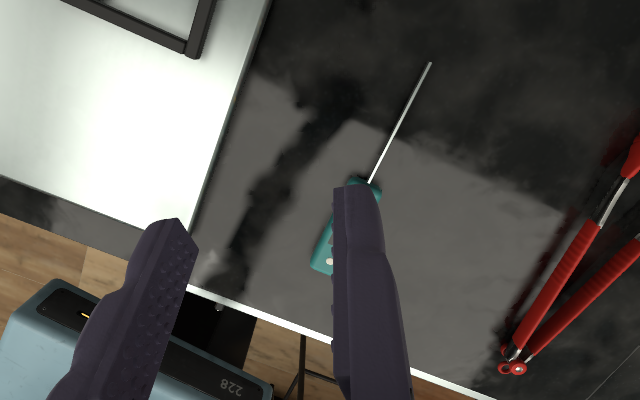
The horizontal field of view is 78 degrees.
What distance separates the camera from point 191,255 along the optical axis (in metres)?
0.13

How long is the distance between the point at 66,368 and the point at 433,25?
20.58 inches

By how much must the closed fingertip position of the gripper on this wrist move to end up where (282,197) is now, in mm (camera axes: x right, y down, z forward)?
(-40, -5, 251)

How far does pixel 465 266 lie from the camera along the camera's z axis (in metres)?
0.39

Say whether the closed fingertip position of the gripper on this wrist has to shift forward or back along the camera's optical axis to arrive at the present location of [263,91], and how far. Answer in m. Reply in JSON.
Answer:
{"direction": "forward", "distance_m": 0.215}

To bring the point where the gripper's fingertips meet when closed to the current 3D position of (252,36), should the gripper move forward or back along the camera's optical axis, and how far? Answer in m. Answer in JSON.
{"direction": "forward", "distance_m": 0.183}

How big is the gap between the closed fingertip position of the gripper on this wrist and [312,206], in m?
0.25

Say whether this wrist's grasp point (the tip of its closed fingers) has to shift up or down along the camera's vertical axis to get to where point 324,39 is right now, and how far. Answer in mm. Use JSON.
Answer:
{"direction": "up", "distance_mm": 130}

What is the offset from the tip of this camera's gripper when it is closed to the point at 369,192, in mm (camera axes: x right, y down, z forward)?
(9, -4, -10)

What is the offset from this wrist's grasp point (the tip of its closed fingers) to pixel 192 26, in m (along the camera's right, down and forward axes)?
(-0.098, -0.129, 0.170)

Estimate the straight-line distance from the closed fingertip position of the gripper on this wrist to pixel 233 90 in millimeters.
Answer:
230

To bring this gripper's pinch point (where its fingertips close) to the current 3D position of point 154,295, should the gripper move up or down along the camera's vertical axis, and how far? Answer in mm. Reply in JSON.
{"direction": "down", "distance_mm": 23}

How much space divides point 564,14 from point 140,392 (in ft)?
1.18

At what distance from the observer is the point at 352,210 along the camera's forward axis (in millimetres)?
104

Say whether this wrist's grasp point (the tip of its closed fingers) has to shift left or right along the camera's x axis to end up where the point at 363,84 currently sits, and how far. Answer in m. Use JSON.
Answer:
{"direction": "right", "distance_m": 0.031}

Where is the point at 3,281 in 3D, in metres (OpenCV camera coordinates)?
(-1.242, 0.320, 1.557)

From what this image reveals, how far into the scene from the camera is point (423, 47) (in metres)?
0.32

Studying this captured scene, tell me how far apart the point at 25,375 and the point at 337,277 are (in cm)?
54.3

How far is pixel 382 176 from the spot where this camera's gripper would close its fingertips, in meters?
0.24

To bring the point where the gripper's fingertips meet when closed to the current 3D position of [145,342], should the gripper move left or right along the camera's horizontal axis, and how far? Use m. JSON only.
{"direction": "left", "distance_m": 0.048}
